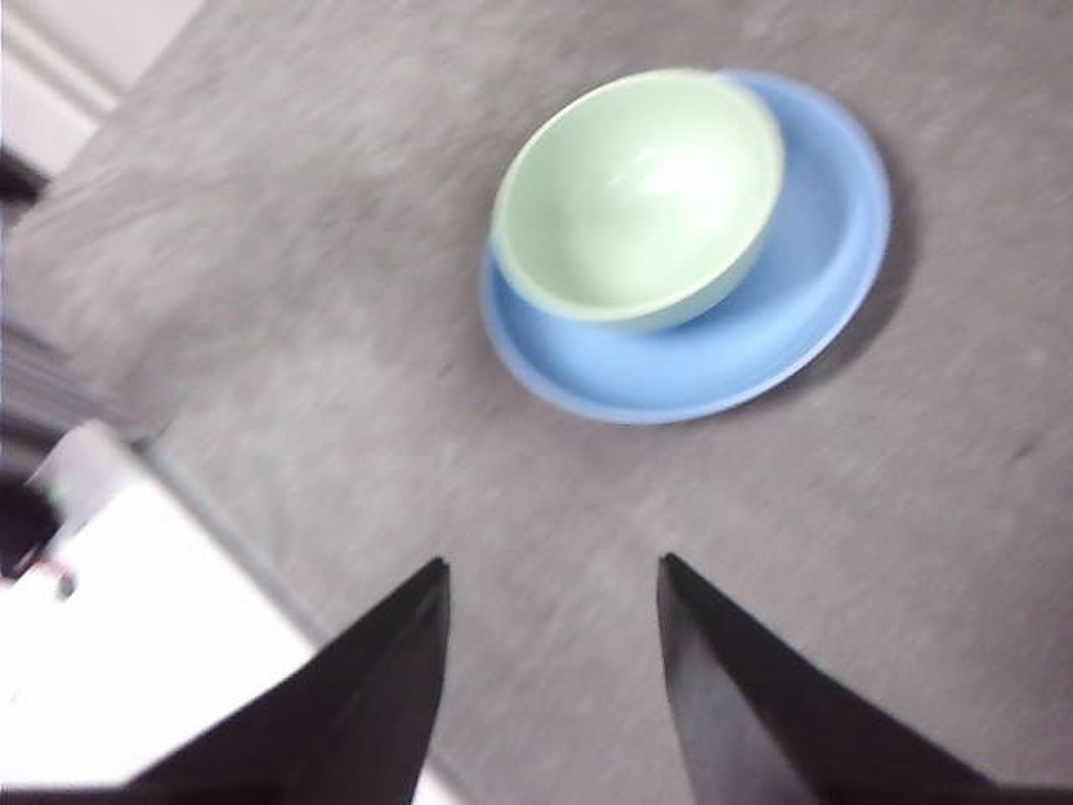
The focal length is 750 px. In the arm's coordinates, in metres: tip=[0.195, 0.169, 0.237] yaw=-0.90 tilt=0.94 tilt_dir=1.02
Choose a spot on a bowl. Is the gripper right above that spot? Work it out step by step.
Bowl: pixel (641, 192)
Going straight down, the gripper lands at: (781, 718)
Offset right in the image ≈ -0.034 m
Offset up in the image ≈ 0.260 m
Image right, in the arm's axes = (cos(yaw), sin(yaw)) = (cos(-0.90), sin(-0.90)) = (0.622, -0.783)
Image up, in the arm's axes = (-sin(yaw), cos(yaw)) = (0.783, 0.622)
Move = offset right × image right + offset up × image up = -0.034 × (0.622, -0.783) + 0.260 × (0.783, 0.622) = (0.182, 0.188) m
Target = tip + move = (0.195, 0.169) + (0.182, 0.188) = (0.377, 0.357) m
Distance to move = √(0.182² + 0.188²) = 0.262 m
Lined up (within 0.02 m)? 0.262 ≥ 0.02, so no
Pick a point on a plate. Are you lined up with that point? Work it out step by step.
Plate: pixel (822, 270)
Going straight down, the gripper lands at: (781, 718)
Offset right in the image ≈ 0.046 m
Offset up in the image ≈ 0.192 m
Image right, in the arm's axes = (cos(yaw), sin(yaw)) = (cos(-0.90), sin(-0.90)) = (0.622, -0.783)
Image up, in the arm's axes = (-sin(yaw), cos(yaw)) = (0.783, 0.622)
Move = offset right × image right + offset up × image up = 0.046 × (0.622, -0.783) + 0.192 × (0.783, 0.622) = (0.179, 0.083) m
Target = tip + move = (0.195, 0.169) + (0.179, 0.083) = (0.374, 0.252) m
Distance to move = √(0.179² + 0.083²) = 0.197 m
Lined up (within 0.02 m)? 0.197 ≥ 0.02, so no
